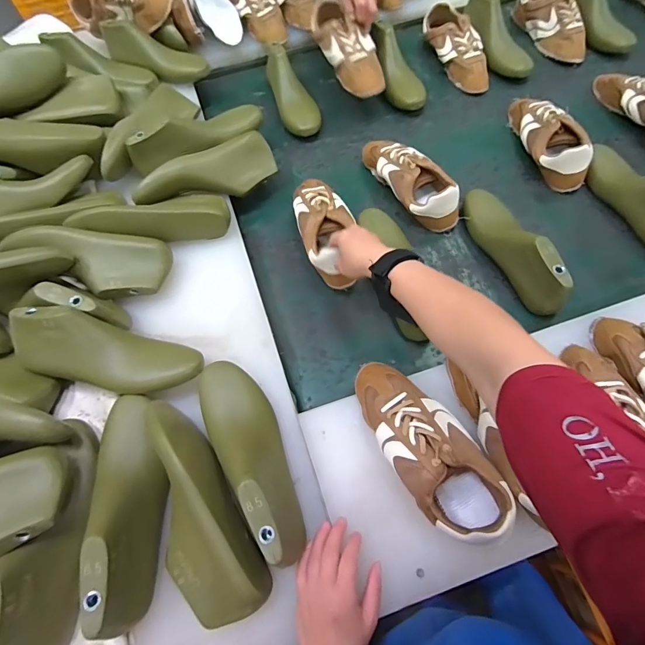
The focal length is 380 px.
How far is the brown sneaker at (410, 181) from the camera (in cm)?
70.7
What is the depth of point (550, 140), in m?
0.699
